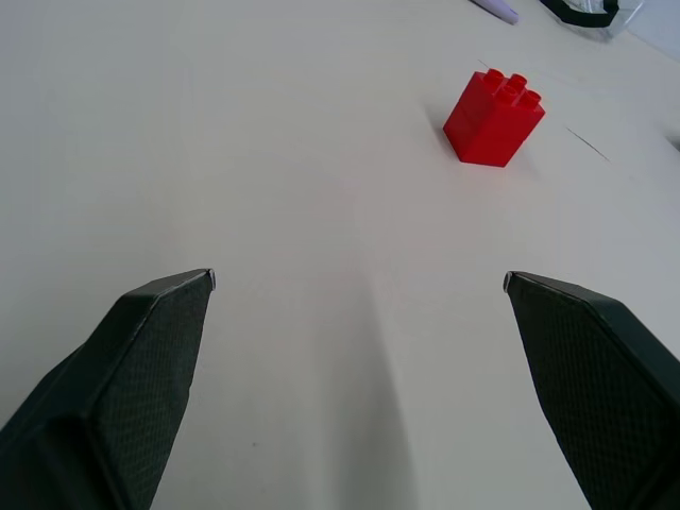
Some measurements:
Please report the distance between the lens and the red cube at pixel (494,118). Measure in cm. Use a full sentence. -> The range from the camera to the red cube at pixel (494,118) is 21.8 centimeters.
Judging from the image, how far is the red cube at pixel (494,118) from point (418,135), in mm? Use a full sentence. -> Taking depth into account, the red cube at pixel (494,118) and point (418,135) are 44 millimeters apart.
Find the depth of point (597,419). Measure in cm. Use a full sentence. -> Relative to the camera, point (597,419) sits at a depth of 6.6 centimeters.
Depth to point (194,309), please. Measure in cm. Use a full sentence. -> In camera coordinates, point (194,309) has a depth of 8.9 centimeters.
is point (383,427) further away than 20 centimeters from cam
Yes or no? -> No
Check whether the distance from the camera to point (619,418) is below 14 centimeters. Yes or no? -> Yes
